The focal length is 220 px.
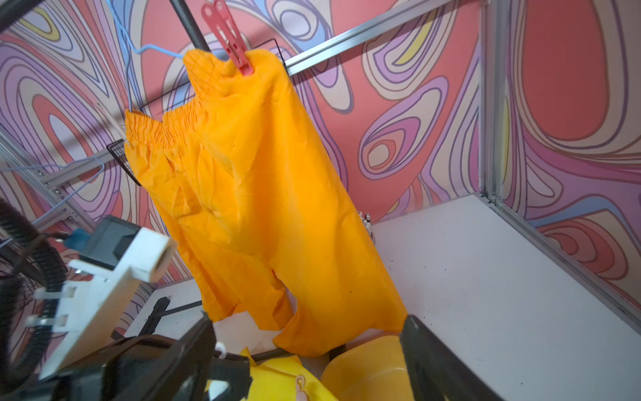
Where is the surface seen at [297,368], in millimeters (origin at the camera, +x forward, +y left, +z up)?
(326, 17, -227)

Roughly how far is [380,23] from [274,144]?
0.421 metres

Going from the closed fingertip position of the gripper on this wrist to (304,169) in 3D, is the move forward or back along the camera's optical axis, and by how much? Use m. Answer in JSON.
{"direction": "forward", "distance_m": 0.133}

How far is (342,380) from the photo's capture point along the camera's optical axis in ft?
1.193

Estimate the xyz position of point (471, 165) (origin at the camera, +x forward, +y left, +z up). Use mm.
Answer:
(613, -444, 88)

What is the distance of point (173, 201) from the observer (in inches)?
13.74

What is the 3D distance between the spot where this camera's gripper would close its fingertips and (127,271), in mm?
136

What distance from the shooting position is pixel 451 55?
0.501 metres

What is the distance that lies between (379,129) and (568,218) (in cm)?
39.8

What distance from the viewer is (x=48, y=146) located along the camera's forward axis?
25.12 inches

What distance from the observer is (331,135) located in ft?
1.943

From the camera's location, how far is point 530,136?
45.3 centimetres

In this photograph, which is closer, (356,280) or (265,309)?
(356,280)

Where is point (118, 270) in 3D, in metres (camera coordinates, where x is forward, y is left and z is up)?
(0.150, 0.128, -0.044)

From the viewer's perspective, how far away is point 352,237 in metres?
0.273

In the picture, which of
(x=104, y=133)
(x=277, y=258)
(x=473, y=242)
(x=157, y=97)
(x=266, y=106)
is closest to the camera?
(x=266, y=106)

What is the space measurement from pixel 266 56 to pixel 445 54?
0.485 meters

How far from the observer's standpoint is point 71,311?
0.141 m

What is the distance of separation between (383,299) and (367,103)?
42.1 cm

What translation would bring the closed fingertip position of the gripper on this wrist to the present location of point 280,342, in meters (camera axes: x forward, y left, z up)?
(0.360, 0.059, -0.218)

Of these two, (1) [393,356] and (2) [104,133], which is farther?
(2) [104,133]

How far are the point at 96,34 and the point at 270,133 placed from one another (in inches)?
24.18

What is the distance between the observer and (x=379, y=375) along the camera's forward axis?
372mm

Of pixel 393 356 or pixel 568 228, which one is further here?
pixel 568 228

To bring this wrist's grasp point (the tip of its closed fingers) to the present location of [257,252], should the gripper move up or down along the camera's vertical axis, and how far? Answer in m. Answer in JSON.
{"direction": "down", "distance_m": 0.028}

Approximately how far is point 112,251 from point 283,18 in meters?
0.536

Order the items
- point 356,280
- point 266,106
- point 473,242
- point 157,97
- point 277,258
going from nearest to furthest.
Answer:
point 266,106 < point 356,280 < point 277,258 < point 473,242 < point 157,97
